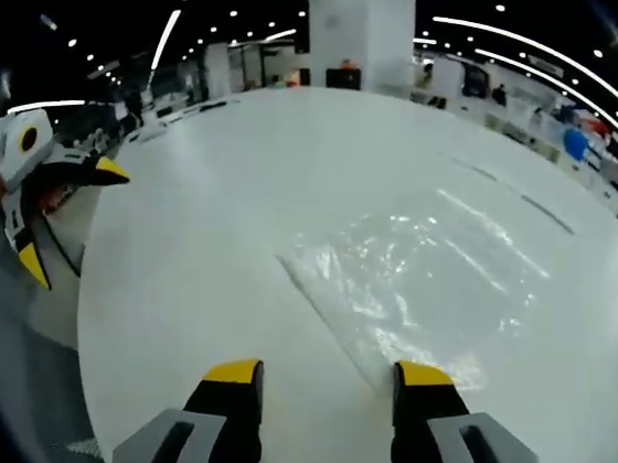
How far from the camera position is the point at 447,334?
0.125 metres

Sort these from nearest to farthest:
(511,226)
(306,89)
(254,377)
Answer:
(254,377)
(511,226)
(306,89)

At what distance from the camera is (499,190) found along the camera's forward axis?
26.8cm

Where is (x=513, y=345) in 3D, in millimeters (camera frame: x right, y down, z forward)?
(149, 82, 105)

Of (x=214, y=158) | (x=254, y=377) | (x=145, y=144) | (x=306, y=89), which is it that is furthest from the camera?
(x=306, y=89)

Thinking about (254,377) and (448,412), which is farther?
(254,377)

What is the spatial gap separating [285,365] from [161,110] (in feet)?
16.444

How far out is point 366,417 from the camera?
0.094m

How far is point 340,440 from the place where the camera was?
0.278 ft

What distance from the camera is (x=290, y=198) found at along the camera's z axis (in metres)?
0.253

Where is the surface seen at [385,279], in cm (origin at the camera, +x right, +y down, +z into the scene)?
(5.7, 3.6, 16.5)

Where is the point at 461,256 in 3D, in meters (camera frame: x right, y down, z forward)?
(0.137, 0.021, 0.176)

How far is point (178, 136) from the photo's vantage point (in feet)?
1.855

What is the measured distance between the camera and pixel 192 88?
3934 mm

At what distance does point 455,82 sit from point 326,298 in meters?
2.383

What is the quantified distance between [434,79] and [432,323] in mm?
2391

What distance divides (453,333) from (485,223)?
0.156 meters

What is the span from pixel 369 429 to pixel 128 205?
1.327ft

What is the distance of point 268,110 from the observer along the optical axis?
651mm

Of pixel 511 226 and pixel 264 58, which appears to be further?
pixel 264 58

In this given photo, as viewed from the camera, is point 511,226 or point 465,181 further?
point 465,181

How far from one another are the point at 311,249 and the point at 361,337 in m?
0.085

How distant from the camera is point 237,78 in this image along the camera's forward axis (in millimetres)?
4189
